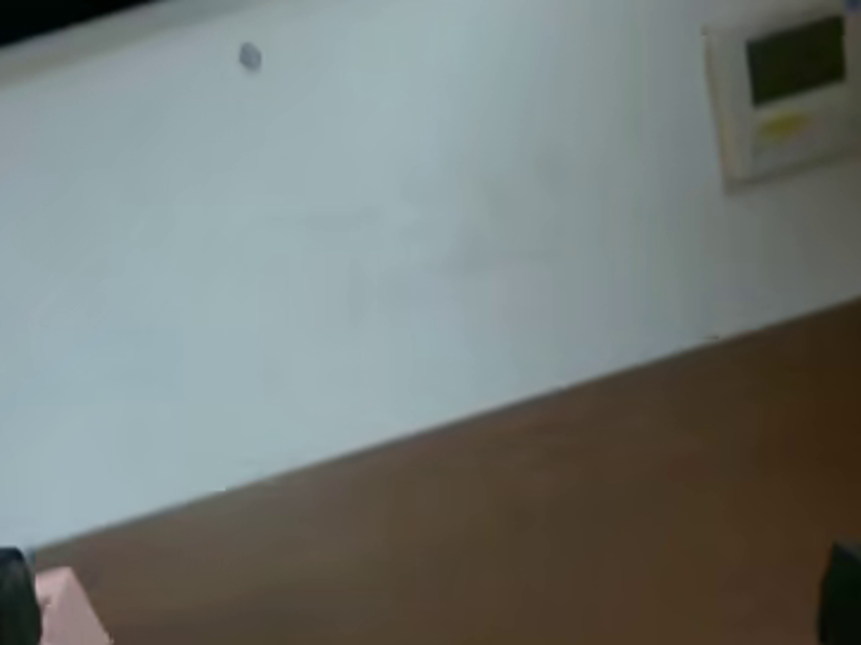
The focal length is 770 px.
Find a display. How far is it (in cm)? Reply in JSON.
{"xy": [802, 86], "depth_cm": 60.2}
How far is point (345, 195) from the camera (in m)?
0.605
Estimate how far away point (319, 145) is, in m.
0.592
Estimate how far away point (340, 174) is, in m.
0.599
